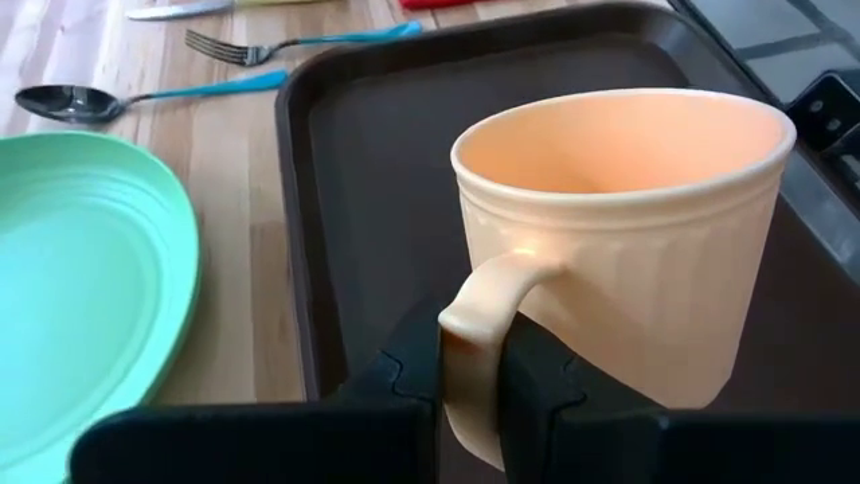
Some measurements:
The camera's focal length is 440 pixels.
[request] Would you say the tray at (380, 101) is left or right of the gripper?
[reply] left
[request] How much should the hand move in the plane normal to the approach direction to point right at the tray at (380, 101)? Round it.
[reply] 5cm left, 4cm up
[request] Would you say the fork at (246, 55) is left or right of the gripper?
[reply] left
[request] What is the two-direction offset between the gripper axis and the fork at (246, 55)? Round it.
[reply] 18cm left, 8cm up
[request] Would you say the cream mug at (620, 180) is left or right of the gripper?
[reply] right
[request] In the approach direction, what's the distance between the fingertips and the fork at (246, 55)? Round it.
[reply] 33cm
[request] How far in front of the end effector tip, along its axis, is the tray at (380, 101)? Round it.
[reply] 28cm
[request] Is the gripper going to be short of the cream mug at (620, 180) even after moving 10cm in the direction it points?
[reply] no
